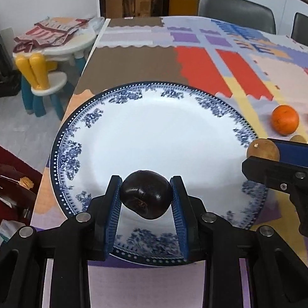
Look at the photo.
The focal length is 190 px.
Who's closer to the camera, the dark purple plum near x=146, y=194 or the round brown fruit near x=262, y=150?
the dark purple plum

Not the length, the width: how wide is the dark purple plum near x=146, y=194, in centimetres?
approx. 2.9 centimetres

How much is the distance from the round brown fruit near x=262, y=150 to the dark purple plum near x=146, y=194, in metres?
approx. 0.092 metres

